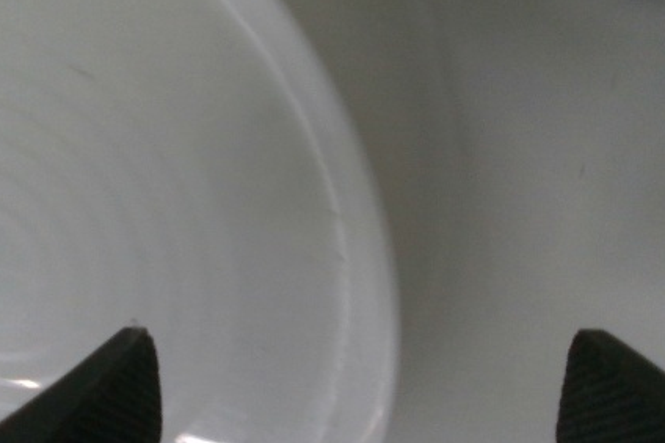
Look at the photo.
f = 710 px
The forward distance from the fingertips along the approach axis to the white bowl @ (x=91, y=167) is 3.8 cm.
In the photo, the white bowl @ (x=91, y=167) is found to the left of the gripper.
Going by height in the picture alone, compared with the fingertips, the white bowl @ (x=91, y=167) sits higher.
